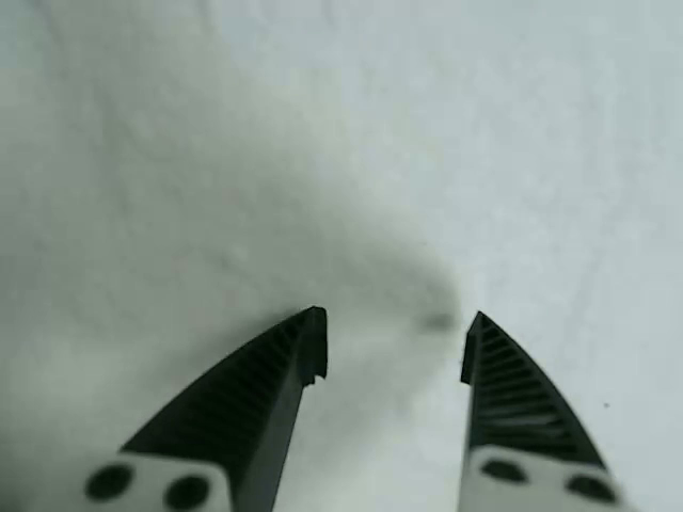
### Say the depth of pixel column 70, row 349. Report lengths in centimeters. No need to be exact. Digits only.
13

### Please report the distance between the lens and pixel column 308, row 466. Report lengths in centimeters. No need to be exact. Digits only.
14

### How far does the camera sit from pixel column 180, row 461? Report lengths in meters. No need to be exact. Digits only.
0.08

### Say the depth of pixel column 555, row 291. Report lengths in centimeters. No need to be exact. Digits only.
13

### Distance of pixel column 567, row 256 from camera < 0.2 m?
Yes

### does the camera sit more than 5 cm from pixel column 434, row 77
Yes

